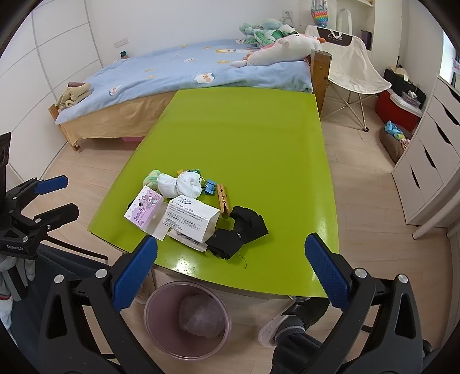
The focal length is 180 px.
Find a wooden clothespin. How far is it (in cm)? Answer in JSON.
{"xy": [224, 204], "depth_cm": 26.9}
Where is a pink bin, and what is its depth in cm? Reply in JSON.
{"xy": [158, 325], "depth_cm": 33.4}
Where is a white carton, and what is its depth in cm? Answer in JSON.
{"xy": [194, 218], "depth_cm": 21.9}
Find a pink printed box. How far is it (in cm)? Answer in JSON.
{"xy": [146, 205], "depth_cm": 25.7}
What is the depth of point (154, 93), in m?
0.650
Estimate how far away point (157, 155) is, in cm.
37.5
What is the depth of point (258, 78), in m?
0.540
